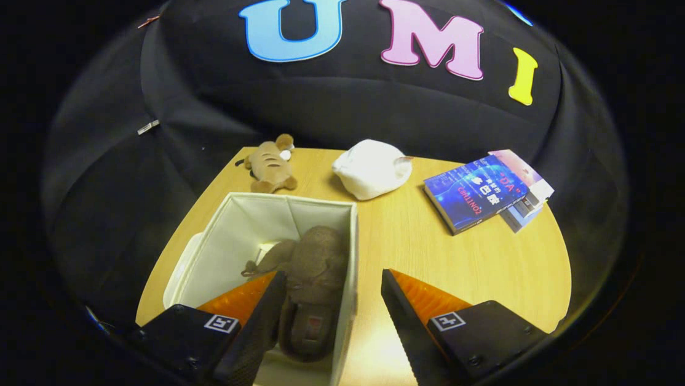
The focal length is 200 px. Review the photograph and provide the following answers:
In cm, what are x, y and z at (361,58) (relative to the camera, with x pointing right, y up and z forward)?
(6.0, 44.8, 45.9)

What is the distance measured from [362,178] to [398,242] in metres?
0.17

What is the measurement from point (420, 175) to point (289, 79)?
52.6 cm

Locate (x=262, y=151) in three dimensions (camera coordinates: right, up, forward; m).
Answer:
(-0.230, 0.140, 0.543)

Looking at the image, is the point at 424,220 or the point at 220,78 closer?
the point at 424,220

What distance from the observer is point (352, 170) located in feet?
1.38

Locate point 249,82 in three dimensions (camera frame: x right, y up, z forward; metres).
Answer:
(-0.306, 0.428, 0.527)

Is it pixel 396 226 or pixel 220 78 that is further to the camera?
pixel 220 78

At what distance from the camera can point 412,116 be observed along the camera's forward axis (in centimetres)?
59.5

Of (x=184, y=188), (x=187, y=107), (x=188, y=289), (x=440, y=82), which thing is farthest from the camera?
(x=184, y=188)

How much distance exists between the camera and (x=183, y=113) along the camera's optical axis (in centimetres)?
56.8

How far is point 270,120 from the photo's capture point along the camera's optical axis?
0.65m

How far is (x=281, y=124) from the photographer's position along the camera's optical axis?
0.66m

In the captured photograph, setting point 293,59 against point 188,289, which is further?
point 293,59

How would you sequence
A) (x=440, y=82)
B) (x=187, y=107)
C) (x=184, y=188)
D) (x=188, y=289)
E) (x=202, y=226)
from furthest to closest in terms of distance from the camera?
(x=184, y=188) > (x=187, y=107) > (x=440, y=82) > (x=202, y=226) > (x=188, y=289)

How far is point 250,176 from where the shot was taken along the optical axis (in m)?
0.56

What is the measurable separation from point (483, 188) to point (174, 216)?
3.794 feet

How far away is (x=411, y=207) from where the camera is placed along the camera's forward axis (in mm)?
466

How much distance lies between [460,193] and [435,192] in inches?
2.49

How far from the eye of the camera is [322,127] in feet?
2.16

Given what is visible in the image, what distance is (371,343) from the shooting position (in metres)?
0.24

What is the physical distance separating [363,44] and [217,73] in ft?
1.65

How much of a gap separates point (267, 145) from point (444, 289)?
0.62 meters
